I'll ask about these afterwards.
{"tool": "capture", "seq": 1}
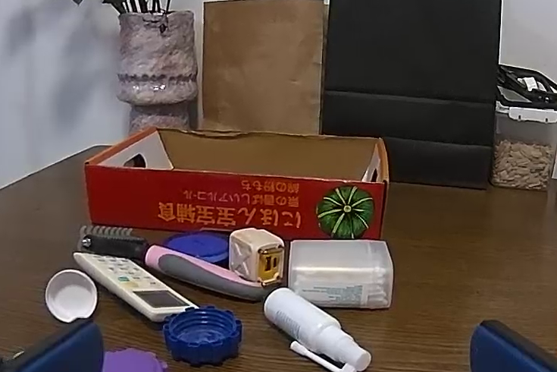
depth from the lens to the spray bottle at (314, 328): 378 millimetres
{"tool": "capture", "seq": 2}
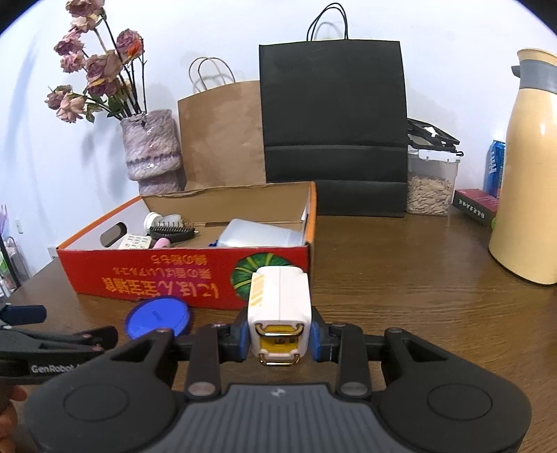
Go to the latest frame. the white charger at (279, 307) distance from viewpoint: 121 millimetres
